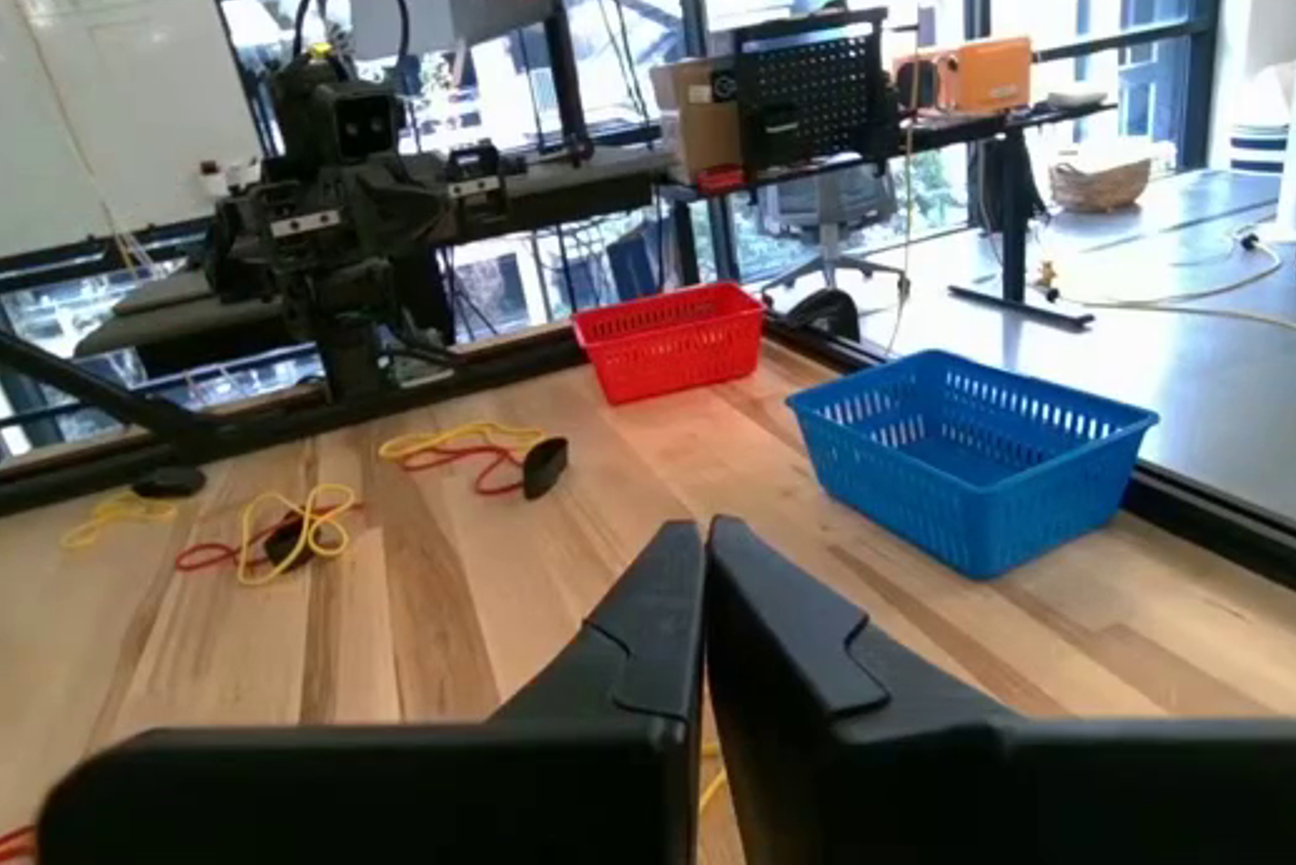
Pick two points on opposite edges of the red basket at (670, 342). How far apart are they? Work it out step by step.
Actual span ≈ 14.0 cm
Edge pixels: (589, 359), (761, 323)
Span in the image = sqrt((761 - 589)^2 + (359 - 323)^2) = 176 px
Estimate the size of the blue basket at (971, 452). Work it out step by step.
Actual span ≈ 15.8 cm
Edge pixels: (798, 418), (1114, 509)
Span in the image = sqrt((1114 - 798)^2 + (509 - 418)^2) = 329 px
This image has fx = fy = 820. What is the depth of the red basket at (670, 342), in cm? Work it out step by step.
Depth = focal length * actual span / span in the image = 820 * 14.0 / 176 = 65.2 cm
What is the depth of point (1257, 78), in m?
4.252
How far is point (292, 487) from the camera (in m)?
0.615
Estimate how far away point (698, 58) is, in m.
2.293
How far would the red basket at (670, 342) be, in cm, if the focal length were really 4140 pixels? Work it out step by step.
Depth = focal length * actual span / span in the image = 4140 * 14.0 / 176 = 329.3 cm
